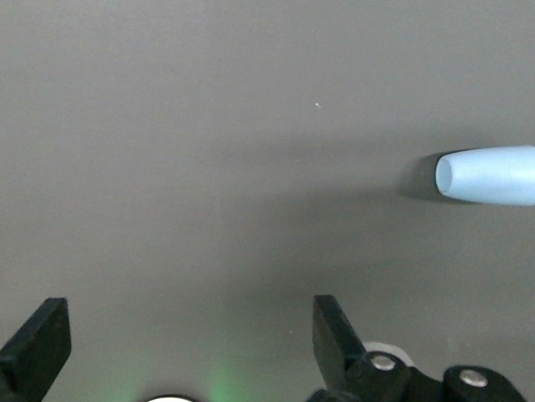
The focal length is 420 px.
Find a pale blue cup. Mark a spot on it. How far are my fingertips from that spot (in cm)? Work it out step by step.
Where the fingertips would meet: pixel (192, 323), depth ~ 16.4 cm
Pale blue cup: pixel (508, 176), depth ~ 50.4 cm
Forward = object depth - fingertip depth = 50.4 - 16.4 = 34.0 cm
Right of the fingertips ~ 36.4 cm
Down from the fingertips ~ -4.9 cm
Distance = sqrt(forward**2 + right**2 + down**2) = sqrt(34.0**2 + 36.4**2 + (-4.9)**2) = 50.0 cm
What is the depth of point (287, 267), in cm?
60.3
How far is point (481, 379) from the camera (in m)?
0.094
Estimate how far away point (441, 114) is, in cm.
54.5
